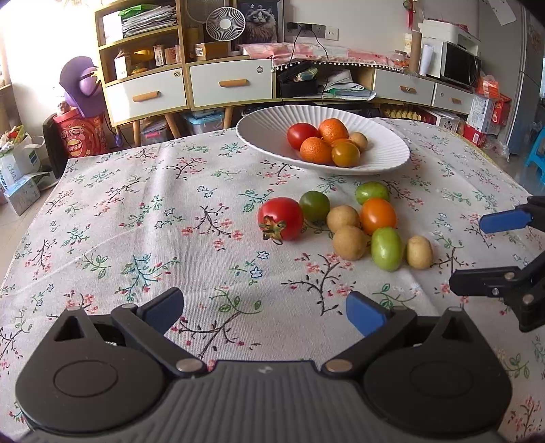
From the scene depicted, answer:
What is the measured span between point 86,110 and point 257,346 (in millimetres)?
1284

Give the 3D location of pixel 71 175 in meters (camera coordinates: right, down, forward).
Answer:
(-0.316, -0.095, 0.318)

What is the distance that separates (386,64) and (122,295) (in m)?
1.451

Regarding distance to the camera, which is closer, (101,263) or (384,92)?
(101,263)

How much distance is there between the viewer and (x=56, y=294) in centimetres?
16.1

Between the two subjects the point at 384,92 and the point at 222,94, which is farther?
the point at 384,92

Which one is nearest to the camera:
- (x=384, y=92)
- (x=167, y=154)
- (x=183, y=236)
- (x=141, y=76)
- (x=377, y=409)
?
(x=377, y=409)

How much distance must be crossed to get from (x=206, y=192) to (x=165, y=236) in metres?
0.069

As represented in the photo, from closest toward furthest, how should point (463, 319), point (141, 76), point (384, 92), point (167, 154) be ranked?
point (463, 319) < point (167, 154) < point (141, 76) < point (384, 92)

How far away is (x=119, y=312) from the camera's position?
0.276 ft

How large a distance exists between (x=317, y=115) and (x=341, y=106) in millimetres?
979

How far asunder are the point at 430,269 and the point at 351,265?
2.78 inches

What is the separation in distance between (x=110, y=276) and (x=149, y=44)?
4.070 ft

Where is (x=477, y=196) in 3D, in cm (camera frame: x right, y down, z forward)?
(27.6, -4.7, 24.0)

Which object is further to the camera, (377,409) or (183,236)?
(183,236)

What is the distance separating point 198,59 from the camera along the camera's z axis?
881mm

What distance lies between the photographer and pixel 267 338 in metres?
0.147

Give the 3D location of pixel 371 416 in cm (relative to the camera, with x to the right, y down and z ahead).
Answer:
(2.2, 3.8, 3.9)

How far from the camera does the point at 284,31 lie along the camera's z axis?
1.028 meters

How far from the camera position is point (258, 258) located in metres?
0.194

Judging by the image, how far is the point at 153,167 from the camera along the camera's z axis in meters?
0.307

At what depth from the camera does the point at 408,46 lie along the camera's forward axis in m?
1.054

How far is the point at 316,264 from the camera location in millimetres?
188
